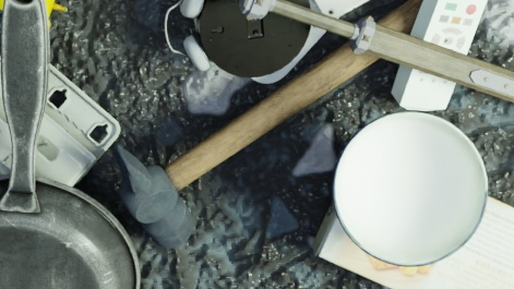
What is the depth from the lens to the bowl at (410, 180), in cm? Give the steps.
Opposite edges: (333, 188), (487, 188)
Actual size across the line of sight: about 12.1 cm
Size in the image = 487 - 333 = 154 px
Focal length: about 1000 px
Distance from the camera = focal length * actual size / size in the image = 1000 * 12.1 / 154 = 78.6 cm
